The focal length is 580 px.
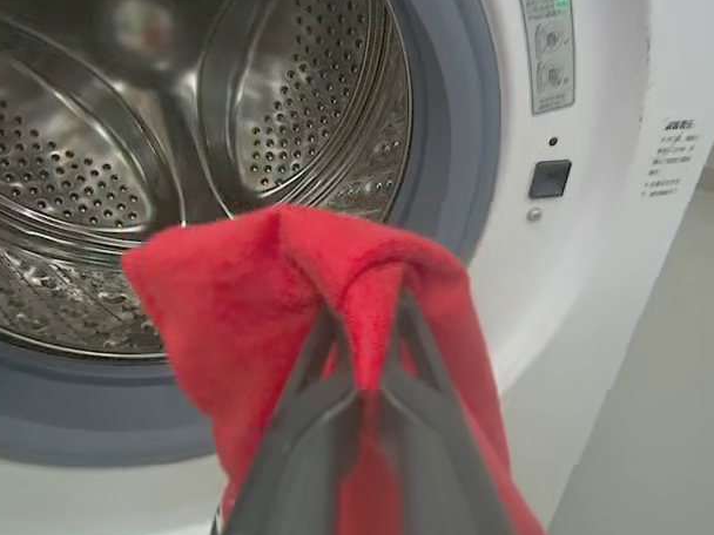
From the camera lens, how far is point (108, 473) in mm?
352

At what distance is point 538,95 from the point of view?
0.938 feet

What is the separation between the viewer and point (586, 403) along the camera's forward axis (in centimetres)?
43.3

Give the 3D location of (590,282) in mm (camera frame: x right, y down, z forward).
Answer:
(142, 10, 350)

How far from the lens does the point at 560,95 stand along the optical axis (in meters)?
0.29

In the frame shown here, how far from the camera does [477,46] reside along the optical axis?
10.25 inches

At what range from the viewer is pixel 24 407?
1.018 ft

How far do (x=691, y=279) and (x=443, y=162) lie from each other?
96.3 centimetres

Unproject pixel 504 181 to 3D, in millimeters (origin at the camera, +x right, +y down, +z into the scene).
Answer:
(80, -46, 312)

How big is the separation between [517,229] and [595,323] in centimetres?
9.7

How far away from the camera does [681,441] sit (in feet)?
2.50

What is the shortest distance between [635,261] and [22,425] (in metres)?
0.36

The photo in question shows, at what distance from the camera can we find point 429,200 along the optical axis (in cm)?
33.4

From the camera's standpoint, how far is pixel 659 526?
0.66 m

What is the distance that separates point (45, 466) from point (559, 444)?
36.4 cm

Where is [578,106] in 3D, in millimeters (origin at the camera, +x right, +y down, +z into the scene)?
(114, -83, 296)

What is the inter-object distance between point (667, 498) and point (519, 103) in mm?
622

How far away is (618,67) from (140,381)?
1.048 ft
